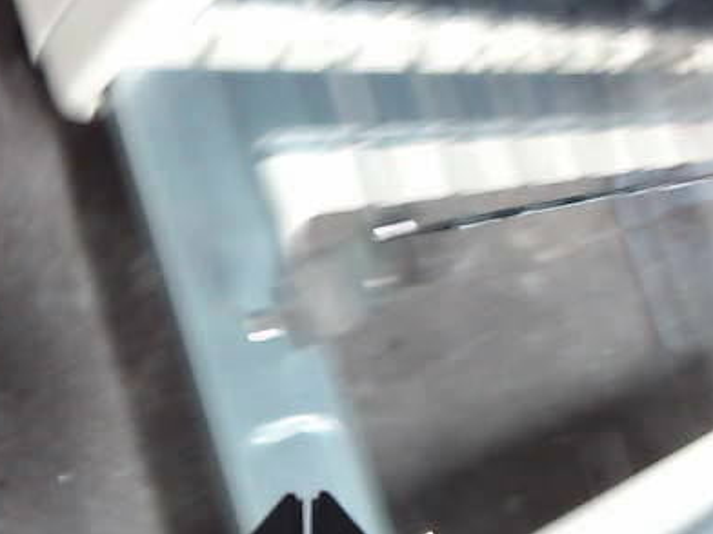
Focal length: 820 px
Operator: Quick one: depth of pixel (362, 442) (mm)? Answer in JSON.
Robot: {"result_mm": 230}
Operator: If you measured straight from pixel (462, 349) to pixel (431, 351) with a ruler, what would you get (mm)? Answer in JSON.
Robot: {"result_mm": 14}
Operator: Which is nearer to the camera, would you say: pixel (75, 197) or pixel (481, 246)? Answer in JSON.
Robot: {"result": "pixel (75, 197)"}
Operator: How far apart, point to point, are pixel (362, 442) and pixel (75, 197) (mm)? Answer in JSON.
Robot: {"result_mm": 101}
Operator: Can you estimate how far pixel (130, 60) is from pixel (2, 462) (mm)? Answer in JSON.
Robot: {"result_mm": 87}
